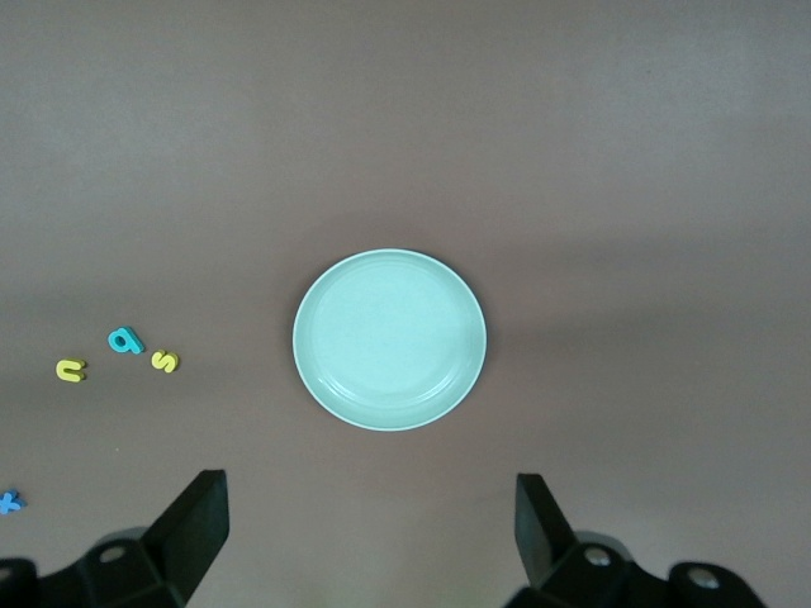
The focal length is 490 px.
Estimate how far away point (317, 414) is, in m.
0.550
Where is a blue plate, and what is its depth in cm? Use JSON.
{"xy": [389, 335], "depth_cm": 52.6}
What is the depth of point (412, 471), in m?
0.575
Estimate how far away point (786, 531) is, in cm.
62.0
